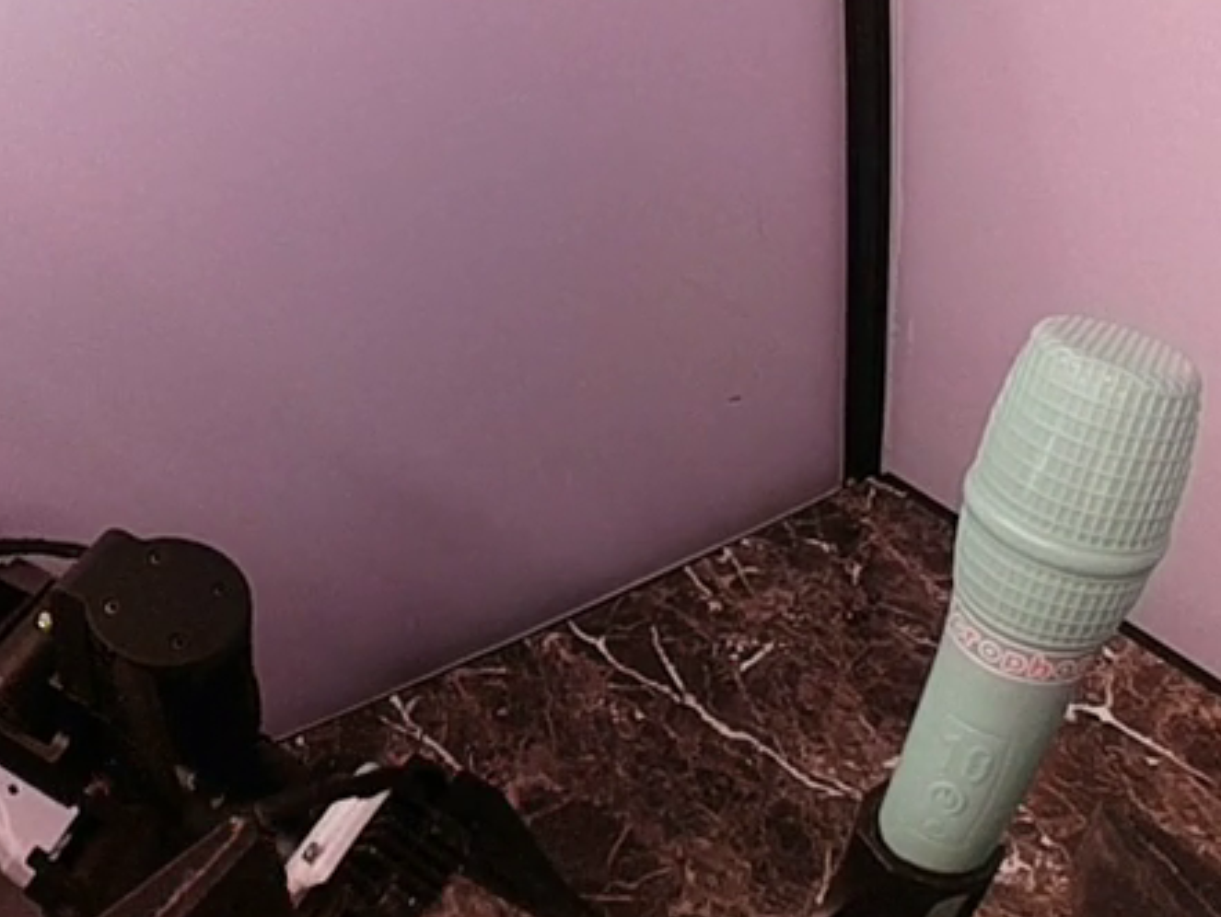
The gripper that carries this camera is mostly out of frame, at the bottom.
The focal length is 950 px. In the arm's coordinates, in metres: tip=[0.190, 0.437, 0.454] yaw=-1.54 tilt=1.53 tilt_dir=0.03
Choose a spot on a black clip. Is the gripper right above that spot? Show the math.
Black clip: pixel (888, 912)
Where the gripper would land: below the image
Gap right in the image: about 0.046 m
Gap up in the image: about 0.073 m
Image right, in the arm's axes = (cos(yaw), sin(yaw)) = (cos(-1.54), sin(-1.54)) = (0.031, -1.000)
Image up, in the arm's axes = (-sin(yaw), cos(yaw)) = (1.000, 0.031)
Move = gap right * image right + gap up * image up = 0.046 * (0.031, -1.000) + 0.073 * (1.000, 0.031) = (0.074, -0.044) m
New position = tip + move = (0.190, 0.437) + (0.074, -0.044) = (0.264, 0.393) m
Distance to move = sqrt(0.074^2 + (-0.044)^2) = 0.086 m
Lined up (within 0.02 m)? 0.086 >= 0.02, so no
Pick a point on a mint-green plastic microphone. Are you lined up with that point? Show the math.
Mint-green plastic microphone: pixel (1084, 457)
Where the gripper would land: below the image
Gap right in the image: about 0.073 m
Gap up in the image: about 0.083 m
Image right, in the arm's axes = (cos(yaw), sin(yaw)) = (cos(-1.54), sin(-1.54)) = (0.031, -1.000)
Image up, in the arm's axes = (-sin(yaw), cos(yaw)) = (1.000, 0.031)
Move = gap right * image right + gap up * image up = 0.073 * (0.031, -1.000) + 0.083 * (1.000, 0.031) = (0.085, -0.070) m
New position = tip + move = (0.190, 0.437) + (0.085, -0.070) = (0.275, 0.367) m
Distance to move = sqrt(0.085^2 + (-0.070)^2) = 0.110 m
Lined up (within 0.02 m)? 0.110 >= 0.02, so no
